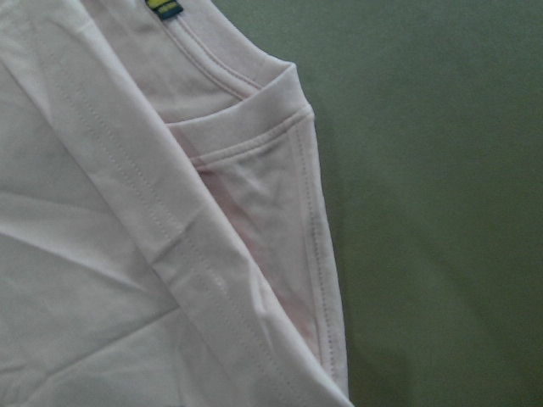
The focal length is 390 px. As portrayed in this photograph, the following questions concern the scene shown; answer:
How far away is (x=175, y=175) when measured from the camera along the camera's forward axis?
0.164m

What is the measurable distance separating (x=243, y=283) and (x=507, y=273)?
10.8cm

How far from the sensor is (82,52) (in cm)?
17.0

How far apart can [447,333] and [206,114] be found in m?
0.136

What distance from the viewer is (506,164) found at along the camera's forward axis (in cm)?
16.3

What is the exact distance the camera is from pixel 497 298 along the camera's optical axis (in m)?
0.160

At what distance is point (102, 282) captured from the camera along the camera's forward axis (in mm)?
165

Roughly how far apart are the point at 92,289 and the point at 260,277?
0.234 ft

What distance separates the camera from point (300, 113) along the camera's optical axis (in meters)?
0.165

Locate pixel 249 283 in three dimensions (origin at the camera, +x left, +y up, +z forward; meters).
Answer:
(0.010, -0.033, 0.161)

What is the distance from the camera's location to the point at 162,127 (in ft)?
0.543

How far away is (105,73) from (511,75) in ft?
0.566

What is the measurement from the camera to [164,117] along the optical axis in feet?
0.564

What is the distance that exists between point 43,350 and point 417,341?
0.511 feet

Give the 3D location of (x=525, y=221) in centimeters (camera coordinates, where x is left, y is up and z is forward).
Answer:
(-10.4, -0.8, 16.1)

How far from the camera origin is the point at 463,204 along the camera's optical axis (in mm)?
163

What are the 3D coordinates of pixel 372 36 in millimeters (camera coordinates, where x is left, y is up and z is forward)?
(-43, 72, 170)

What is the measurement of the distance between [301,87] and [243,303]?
9.4 cm
